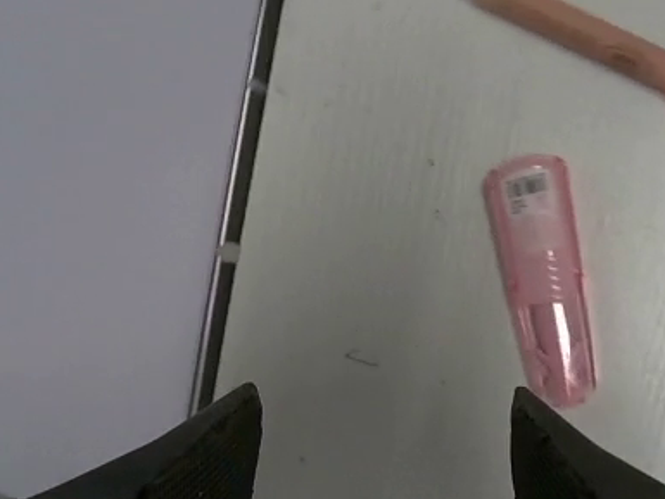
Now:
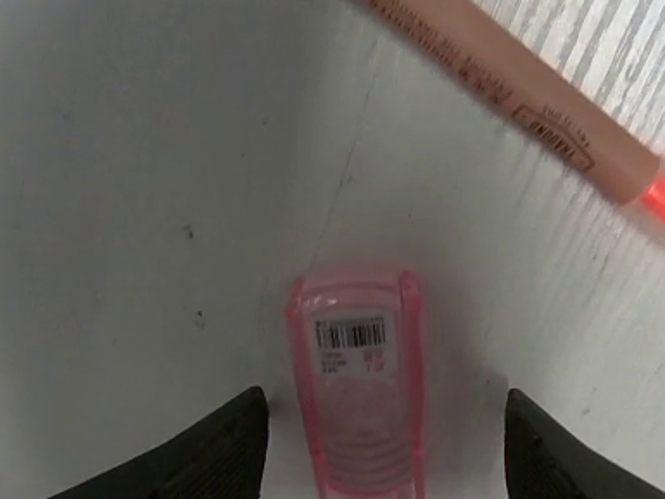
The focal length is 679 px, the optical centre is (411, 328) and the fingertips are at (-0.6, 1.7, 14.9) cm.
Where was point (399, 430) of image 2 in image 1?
[565, 252]
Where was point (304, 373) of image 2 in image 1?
[502, 219]
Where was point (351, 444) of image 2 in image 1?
[534, 262]
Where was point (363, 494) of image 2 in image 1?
[544, 302]
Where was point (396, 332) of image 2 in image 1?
[554, 182]
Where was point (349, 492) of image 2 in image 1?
[535, 301]
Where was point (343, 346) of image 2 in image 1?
[524, 194]
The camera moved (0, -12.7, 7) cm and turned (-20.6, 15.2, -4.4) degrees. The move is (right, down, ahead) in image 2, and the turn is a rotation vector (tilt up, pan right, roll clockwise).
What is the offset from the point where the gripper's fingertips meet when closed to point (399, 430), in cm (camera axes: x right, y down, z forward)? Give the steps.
Same point in image 1: (565, 252)
Lens distortion: small
Without the rotation = (565, 252) rotated by (20.6, -15.2, 4.4) degrees = (403, -6)
Disparity in y = -6 - 430 = -436 px
Pixels from centre = -6 - 328 = -334 px
Depth = (focal length * move down - pixels from centre * move ahead) / disparity = (679 * (-12.7) - (-334) * 7) / (-436) = (-8623.3 - (-2338)) / (-436) = -6285.3 / (-436) = 14.4 cm
Right of the camera = (x - centre x) * depth / focal length = (399 - 411) * 14.4 / 679 = -0.3 cm
Down from the camera = (y - centre y) * depth / focal length = (430 - 328) * 14.4 / 679 = 2.2 cm
Offset = (right, down, depth) - fingertips = (-0.3, 2.2, 14.4) - (-0.6, 1.7, 14.9) = (0.3, 0.5, -0.5) cm
Would the fingertips close on that exact spot? yes
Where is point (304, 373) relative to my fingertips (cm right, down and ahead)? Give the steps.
Same point in image 1: (502, 219)
Lens distortion: small
Without the rotation = (502, 219) rotated by (20.6, -15.2, 4.4) degrees = (339, -59)
Disparity in y = -59 - 373 = -432 px
Pixels from centre = -59 - 328 = -387 px
Depth = (focal length * move down - pixels from centre * move ahead) / disparity = (679 * (-12.7) - (-387) * 7) / (-432) = (-8623.3 - (-2709)) / (-432) = -5914.3 / (-432) = 13.7 cm
Right of the camera = (x - centre x) * depth / focal length = (304 - 411) * 13.7 / 679 = -2.2 cm
Down from the camera = (y - centre y) * depth / focal length = (373 - 328) * 13.7 / 679 = 0.9 cm
Offset = (right, down, depth) - fingertips = (-2.2, 0.9, 13.7) - (-0.6, 1.7, 14.9) = (-1.6, -0.8, -1.2) cm
Would the fingertips close on that exact spot? maybe
